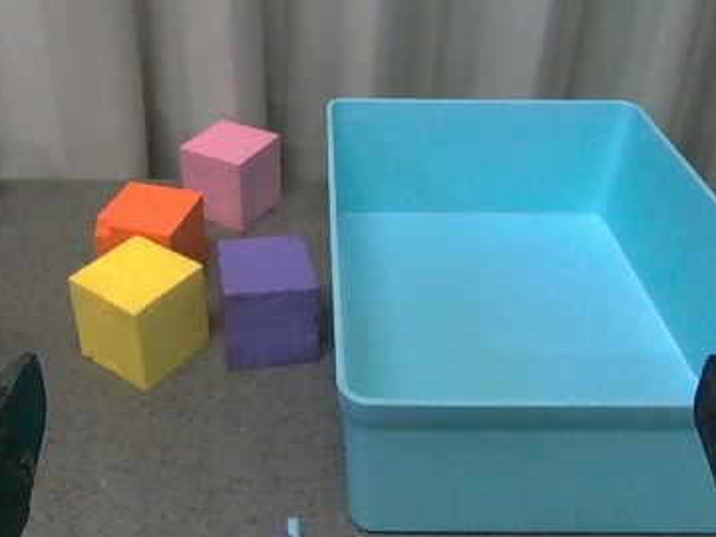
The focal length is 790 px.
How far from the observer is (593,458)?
376 millimetres

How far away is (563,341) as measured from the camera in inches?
21.31

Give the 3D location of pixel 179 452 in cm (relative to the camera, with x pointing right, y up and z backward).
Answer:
(-10.0, -10.3, -44.8)

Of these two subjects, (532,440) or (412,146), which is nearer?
(532,440)

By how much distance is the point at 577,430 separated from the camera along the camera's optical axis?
363 mm

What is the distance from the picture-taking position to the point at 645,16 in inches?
26.87

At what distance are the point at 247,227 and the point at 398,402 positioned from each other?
334 millimetres

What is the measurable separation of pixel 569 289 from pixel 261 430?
25.5 centimetres

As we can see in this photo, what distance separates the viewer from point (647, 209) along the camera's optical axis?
23.26 inches

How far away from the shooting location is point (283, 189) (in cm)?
70.2

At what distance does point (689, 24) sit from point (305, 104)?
0.33 meters

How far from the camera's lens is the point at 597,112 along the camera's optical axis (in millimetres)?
631

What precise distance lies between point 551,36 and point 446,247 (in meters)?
0.21

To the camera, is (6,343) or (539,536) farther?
(6,343)

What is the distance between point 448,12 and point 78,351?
42.3 cm

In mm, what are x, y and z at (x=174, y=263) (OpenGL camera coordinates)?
(-115, 3, -487)

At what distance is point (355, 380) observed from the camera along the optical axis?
0.50m

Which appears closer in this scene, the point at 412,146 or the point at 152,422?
the point at 152,422

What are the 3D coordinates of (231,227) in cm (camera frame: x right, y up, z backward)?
(-10.5, 3.4, -64.8)

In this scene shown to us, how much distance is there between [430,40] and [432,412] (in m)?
0.44

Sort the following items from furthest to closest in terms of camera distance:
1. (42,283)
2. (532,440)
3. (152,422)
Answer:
(42,283), (152,422), (532,440)

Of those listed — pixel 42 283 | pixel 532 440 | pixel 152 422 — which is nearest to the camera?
pixel 532 440

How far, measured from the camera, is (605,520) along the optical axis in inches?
16.12
